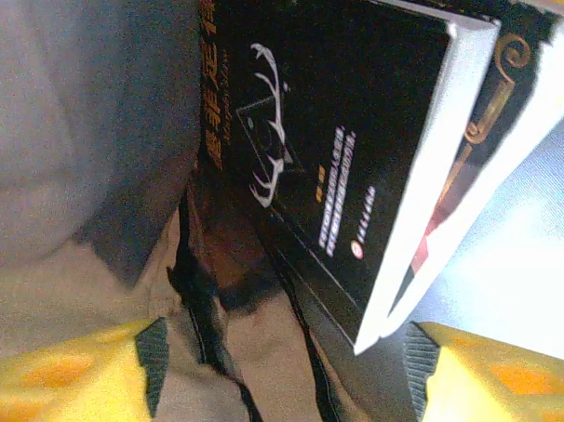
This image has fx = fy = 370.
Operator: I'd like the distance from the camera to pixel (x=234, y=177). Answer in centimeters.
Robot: The depth is 26 centimeters.
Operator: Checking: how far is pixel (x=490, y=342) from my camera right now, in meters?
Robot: I'd say 0.08 meters.
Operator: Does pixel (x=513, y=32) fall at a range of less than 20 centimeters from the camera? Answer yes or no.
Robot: Yes
